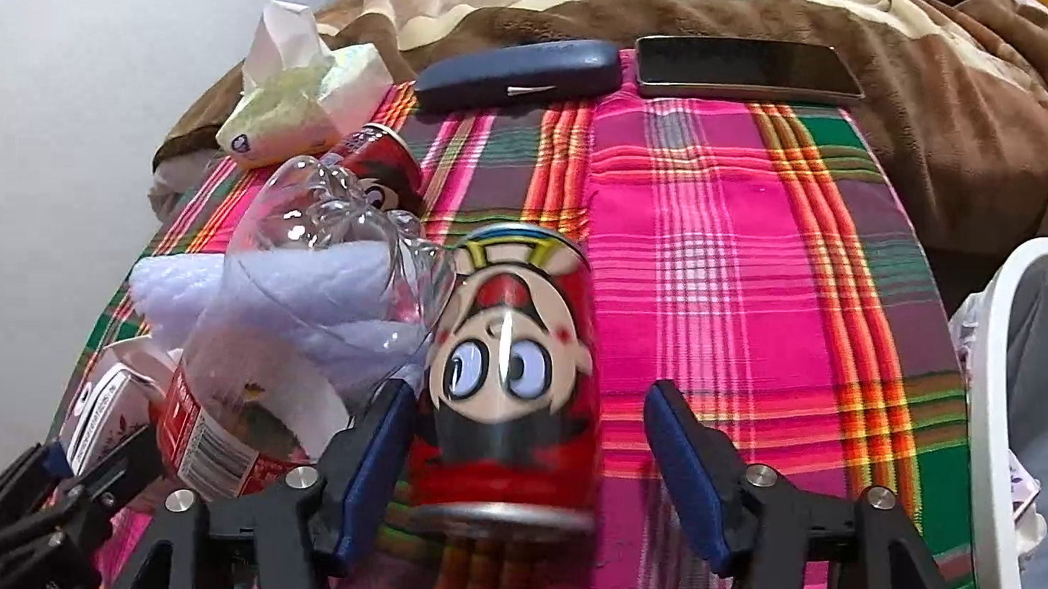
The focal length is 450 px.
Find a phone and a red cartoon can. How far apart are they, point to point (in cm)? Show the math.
Phone: pixel (706, 68), depth ~ 25.1 cm
Red cartoon can: pixel (505, 449), depth ~ 9.4 cm
Difference in the image plane ~ 21.5 cm
Depth difference = 25.1 - 9.4 = 15.7 cm
Distance = sqrt(difference in the image plane**2 + depth difference**2) = sqrt(21.5**2 + 15.7**2) = 26.6 cm
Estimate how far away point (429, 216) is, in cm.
22.8
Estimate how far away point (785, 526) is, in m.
0.06
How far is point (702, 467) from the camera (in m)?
0.08
